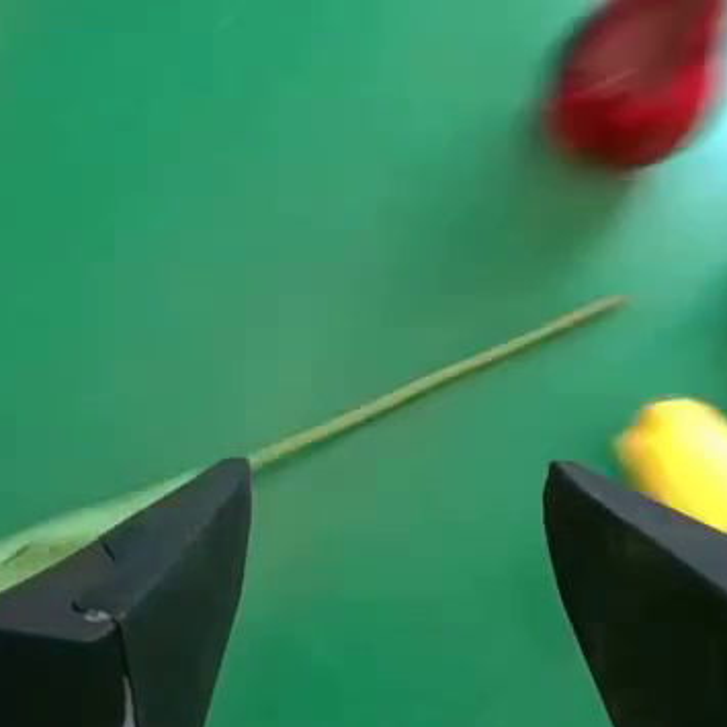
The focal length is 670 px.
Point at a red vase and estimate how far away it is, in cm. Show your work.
Position in the image: (635, 91)
Opposite edges: (562, 68), (718, 91)
Span in pixels = √((718 - 562)² + (91 - 68)²) = 158 px
True span ≈ 6.0 cm
Depth = focal length · true span / span in pixels = 670 · 6.0 / 158 = 25.4 cm
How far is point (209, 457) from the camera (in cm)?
23.6
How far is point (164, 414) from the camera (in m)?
0.24
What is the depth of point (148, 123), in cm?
28.3
